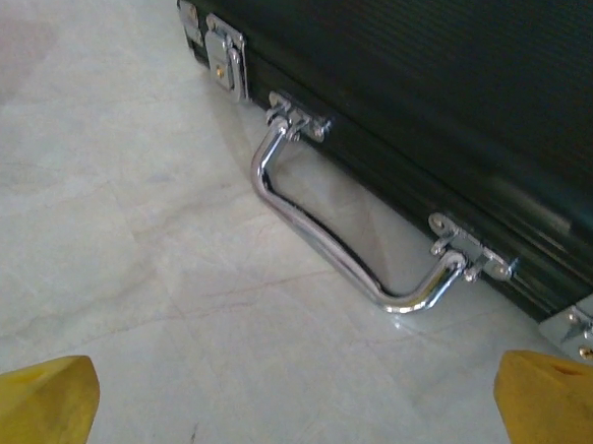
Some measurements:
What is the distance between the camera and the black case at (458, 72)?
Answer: About 14.8 centimeters
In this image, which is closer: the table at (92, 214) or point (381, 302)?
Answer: Point (381, 302)
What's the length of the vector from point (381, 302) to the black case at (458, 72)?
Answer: About 9.3 centimeters
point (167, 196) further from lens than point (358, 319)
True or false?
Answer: True
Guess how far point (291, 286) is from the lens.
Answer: About 17.3 centimeters
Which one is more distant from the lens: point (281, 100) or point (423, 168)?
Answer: Point (281, 100)
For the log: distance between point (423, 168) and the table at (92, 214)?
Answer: About 15.2 centimeters
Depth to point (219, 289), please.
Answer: About 17.2 centimeters
